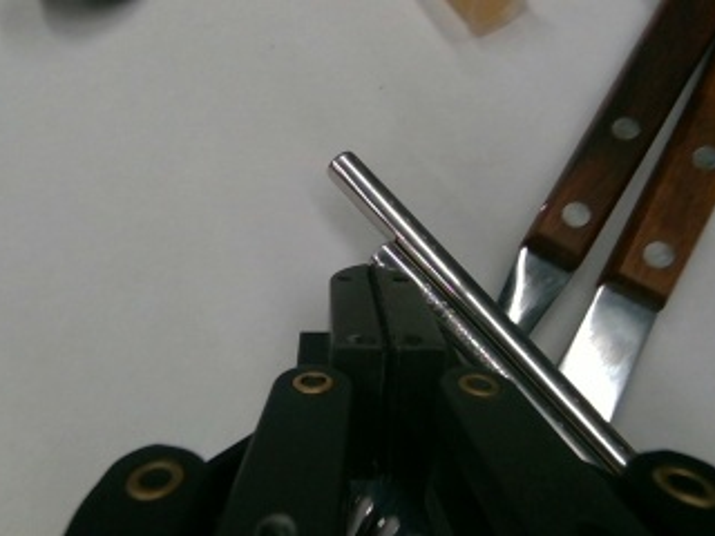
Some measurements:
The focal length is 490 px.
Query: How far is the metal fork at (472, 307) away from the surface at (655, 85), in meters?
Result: 0.081 m
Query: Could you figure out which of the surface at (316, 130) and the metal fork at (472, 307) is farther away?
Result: the surface at (316, 130)
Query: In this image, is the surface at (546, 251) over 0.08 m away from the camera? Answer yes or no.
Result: yes
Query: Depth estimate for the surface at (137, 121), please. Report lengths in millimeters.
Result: 135 mm
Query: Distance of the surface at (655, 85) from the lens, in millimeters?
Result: 124 mm
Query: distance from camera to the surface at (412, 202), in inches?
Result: 4.9 in
